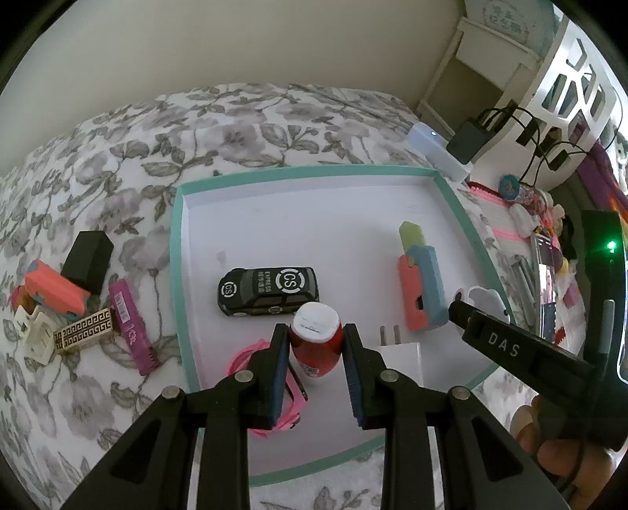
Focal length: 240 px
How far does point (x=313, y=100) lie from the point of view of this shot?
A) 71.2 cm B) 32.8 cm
B
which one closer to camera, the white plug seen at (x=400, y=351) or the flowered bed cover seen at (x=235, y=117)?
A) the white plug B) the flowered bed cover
A
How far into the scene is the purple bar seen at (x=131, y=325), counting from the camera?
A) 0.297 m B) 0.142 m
B
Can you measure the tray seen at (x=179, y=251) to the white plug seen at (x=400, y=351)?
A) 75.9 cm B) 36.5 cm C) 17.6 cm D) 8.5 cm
C
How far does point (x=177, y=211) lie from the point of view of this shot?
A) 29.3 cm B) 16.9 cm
B
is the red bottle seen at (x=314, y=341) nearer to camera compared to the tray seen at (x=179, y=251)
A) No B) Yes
B
